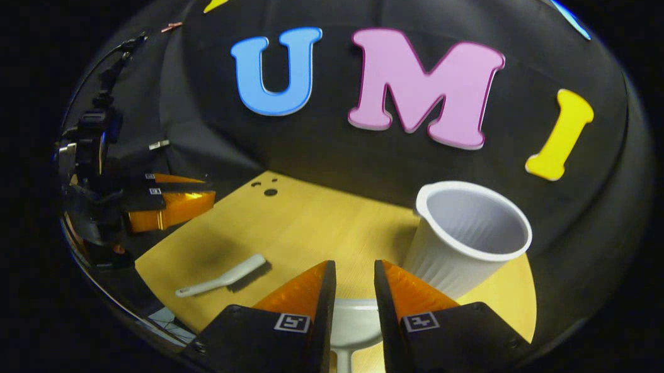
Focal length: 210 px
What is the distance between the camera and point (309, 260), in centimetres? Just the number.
45.5
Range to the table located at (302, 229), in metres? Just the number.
0.564
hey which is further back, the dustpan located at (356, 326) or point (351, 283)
point (351, 283)
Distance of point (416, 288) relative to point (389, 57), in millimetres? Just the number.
477
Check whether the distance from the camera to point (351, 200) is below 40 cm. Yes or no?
no
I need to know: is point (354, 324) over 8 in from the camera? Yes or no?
yes
